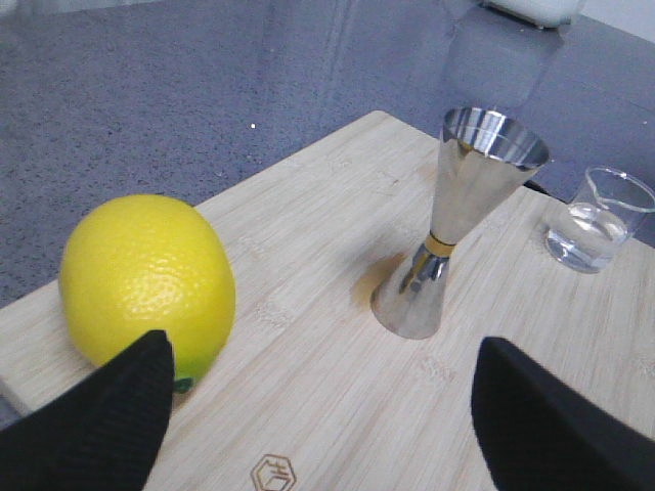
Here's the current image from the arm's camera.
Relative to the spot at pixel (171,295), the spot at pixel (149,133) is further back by 206 mm.
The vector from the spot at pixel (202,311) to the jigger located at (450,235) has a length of 118 mm.
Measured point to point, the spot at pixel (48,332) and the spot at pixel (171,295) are 75 mm apart.
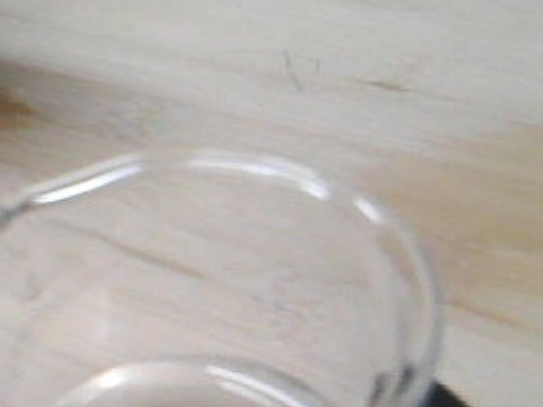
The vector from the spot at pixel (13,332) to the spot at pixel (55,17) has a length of 130 mm.
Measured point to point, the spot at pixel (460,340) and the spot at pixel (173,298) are 47 mm apart.
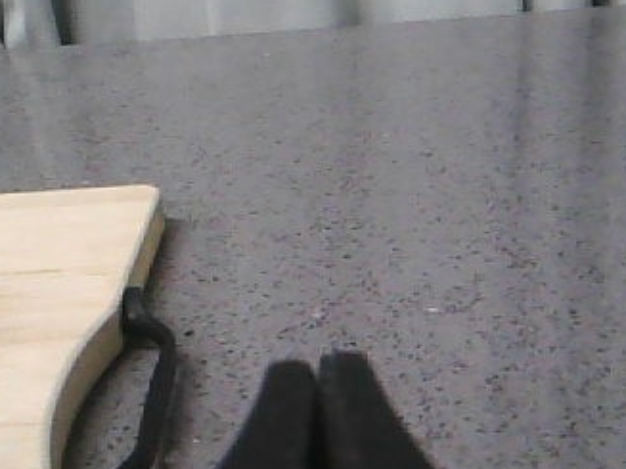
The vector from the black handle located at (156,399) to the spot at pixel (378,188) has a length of 175 mm.
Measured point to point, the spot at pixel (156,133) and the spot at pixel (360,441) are 427 mm apart.
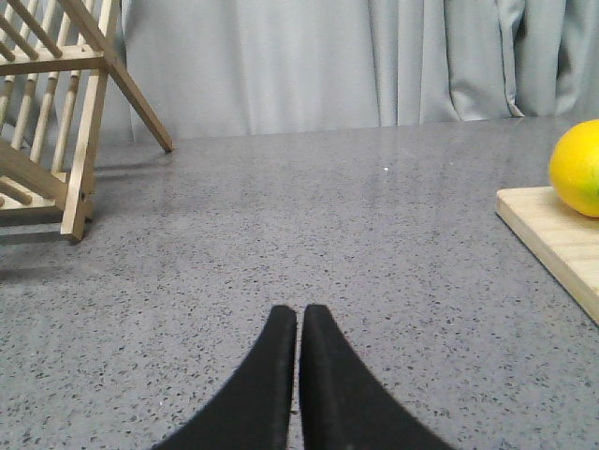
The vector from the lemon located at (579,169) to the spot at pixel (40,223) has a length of 445 mm.
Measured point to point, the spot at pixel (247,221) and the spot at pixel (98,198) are 188 mm apart.
